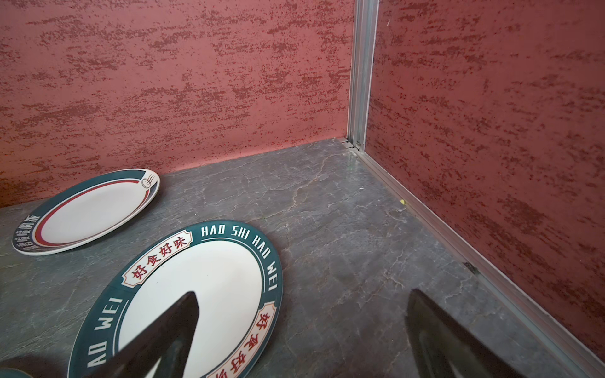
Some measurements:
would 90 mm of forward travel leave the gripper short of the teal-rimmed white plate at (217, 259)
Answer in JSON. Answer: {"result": true}
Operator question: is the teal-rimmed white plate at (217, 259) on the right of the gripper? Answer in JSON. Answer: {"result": false}
